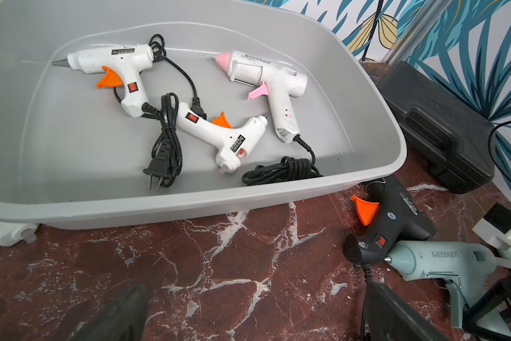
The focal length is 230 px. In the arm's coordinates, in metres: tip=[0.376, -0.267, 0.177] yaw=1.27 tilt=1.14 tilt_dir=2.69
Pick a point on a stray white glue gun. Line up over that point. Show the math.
Stray white glue gun: at (122, 61)
Going straight down, the gripper lands at: (203, 325)
Offset right in the picture: about -0.146 m
Offset up in the picture: about 0.261 m
Picture right, in the arm's axes = (cos(yaw), sin(yaw)) = (cos(1.27), sin(1.27)) = (0.296, 0.955)
Picture up, in the arm's axes = (-sin(yaw), cos(yaw)) = (-0.955, 0.296)
Move = offset right * picture right + offset up * picture up = -0.146 * (0.296, 0.955) + 0.261 * (-0.955, 0.296) = (-0.292, -0.062) m
New position = tip + move = (0.376, -0.267) + (-0.292, -0.062) = (0.084, -0.329) m
Distance to move = sqrt((-0.292)^2 + (-0.062)^2) = 0.299 m
Already lined up (within 0.02 m)? 0.299 >= 0.02, so no
